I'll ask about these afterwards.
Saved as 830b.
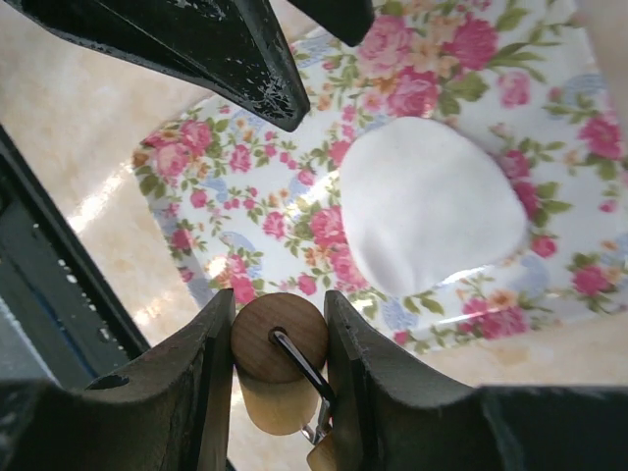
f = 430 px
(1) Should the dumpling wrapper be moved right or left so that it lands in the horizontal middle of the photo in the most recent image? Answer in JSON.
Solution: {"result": "left"}
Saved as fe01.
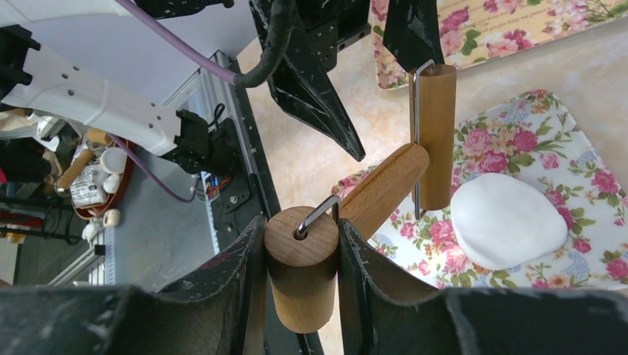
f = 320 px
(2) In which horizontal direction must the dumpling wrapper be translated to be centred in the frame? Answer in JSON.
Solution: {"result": "left"}
